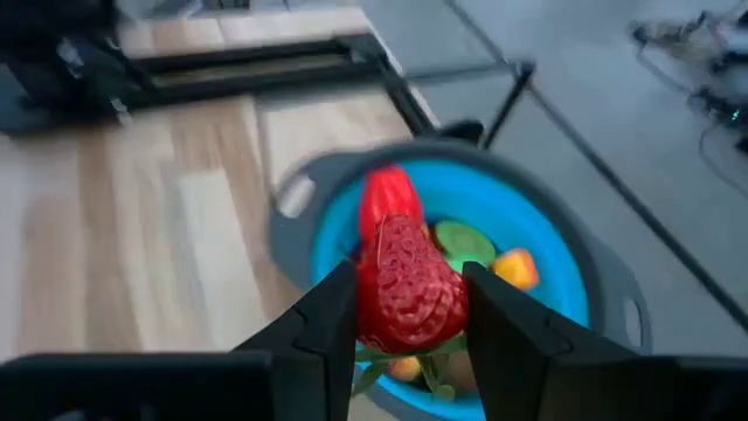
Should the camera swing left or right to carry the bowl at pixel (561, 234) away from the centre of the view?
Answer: left
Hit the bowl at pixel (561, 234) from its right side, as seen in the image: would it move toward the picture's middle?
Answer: yes
